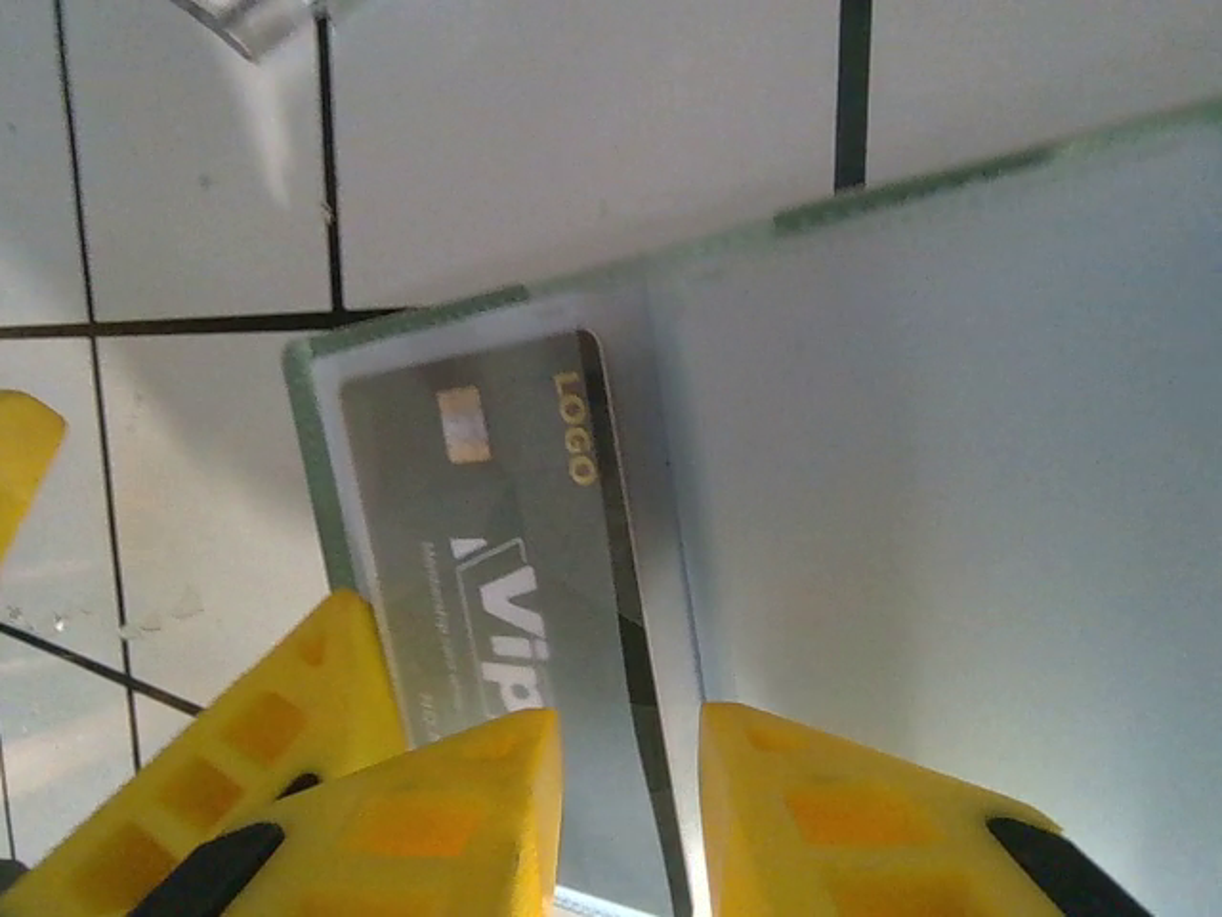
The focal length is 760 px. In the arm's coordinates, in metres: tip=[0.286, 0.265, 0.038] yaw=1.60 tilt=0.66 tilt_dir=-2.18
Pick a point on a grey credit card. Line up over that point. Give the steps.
Grey credit card: pixel (485, 463)
Going straight down, the gripper lands at: (712, 680)
Gap right in the picture ≈ -0.035 m
Gap up in the picture ≈ 0.033 m
Picture right, in the arm's axes = (cos(yaw), sin(yaw)) = (cos(1.60), sin(1.60)) = (-0.029, 1.000)
Picture up, in the arm's axes = (-sin(yaw), cos(yaw)) = (-1.000, -0.029)
Move = gap right × picture right + gap up × picture up = -0.035 × (-0.029, 1.000) + 0.033 × (-1.000, -0.029) = (-0.032, -0.036) m
Target = tip + move = (0.286, 0.265) + (-0.032, -0.036) = (0.254, 0.229) m
Distance to move = √((-0.032)² + (-0.036)²) = 0.048 m
Lined up already (within 0.02 m)? 0.048 ≥ 0.02, so no
